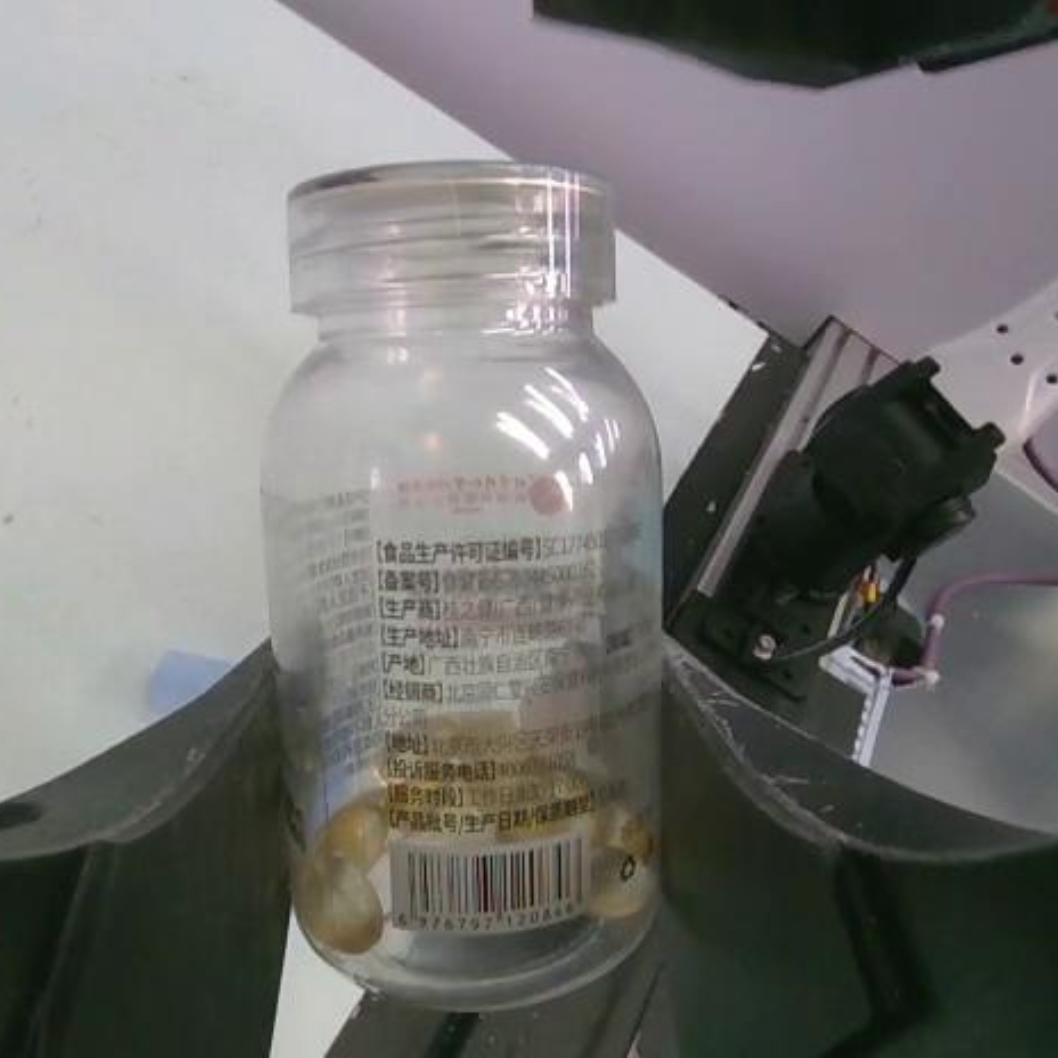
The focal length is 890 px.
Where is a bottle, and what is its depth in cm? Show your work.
Location: (461, 466)
Endpoints: (461, 163), (461, 1008)
Apparent size = 1008 - 163 = 845 px
Physical size ≈ 9.2 cm
Depth = focal length · physical size / apparent size = 890 · 9.2 / 845 = 9.7 cm
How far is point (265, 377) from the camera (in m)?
0.505
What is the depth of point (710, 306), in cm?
72.0
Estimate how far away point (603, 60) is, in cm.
72.2
